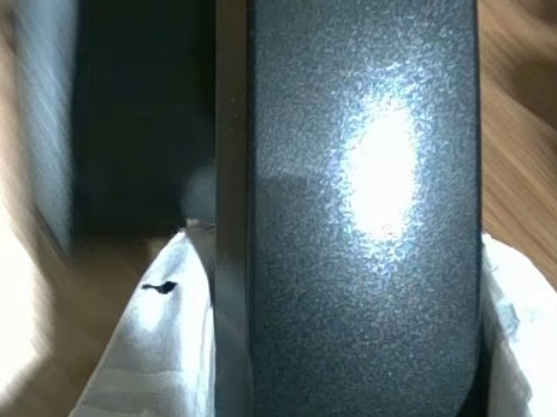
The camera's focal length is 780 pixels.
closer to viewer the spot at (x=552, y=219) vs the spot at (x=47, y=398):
The spot at (x=47, y=398)
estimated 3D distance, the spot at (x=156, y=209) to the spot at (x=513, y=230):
8 in
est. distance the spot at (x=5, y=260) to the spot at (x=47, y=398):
2 in
